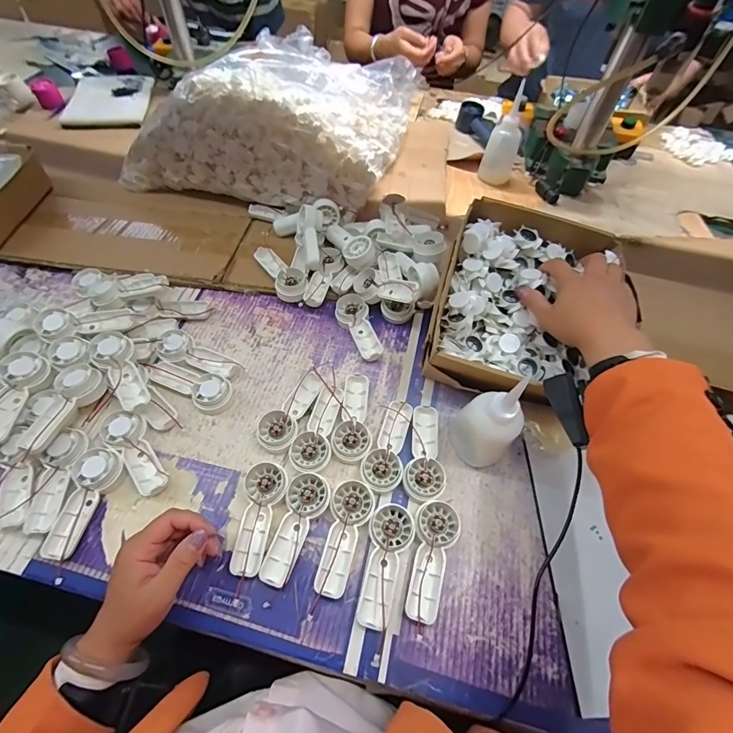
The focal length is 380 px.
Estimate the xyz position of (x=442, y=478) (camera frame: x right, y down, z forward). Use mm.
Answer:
(87, 127, 435)

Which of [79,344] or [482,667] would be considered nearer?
[482,667]

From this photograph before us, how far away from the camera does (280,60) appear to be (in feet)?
2.526

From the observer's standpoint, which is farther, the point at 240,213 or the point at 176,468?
the point at 240,213

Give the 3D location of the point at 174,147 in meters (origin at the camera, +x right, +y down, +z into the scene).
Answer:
(-0.317, -0.362, 0.630)

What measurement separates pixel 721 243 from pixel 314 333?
72.4 centimetres

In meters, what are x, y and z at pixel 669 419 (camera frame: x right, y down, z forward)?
(0.215, 0.037, 0.271)

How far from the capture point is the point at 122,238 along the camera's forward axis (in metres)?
0.638

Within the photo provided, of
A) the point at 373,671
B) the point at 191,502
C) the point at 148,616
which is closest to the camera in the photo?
the point at 148,616

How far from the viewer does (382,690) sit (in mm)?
340

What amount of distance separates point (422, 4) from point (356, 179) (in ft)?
2.698

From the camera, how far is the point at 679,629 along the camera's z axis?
20.6cm

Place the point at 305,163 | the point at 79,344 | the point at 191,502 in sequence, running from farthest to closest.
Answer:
the point at 305,163 → the point at 79,344 → the point at 191,502

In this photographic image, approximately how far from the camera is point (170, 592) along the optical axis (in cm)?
31.8

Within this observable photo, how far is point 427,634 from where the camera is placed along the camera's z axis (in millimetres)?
362

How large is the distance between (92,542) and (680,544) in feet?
1.662

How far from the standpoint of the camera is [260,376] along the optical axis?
0.511 metres

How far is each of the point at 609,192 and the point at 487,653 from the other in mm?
836

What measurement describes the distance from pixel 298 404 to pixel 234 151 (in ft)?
1.452

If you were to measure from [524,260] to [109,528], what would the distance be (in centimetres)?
56.9

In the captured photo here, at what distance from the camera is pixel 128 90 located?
88.0 centimetres

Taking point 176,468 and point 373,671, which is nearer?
point 373,671

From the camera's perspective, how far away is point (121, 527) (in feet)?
1.330
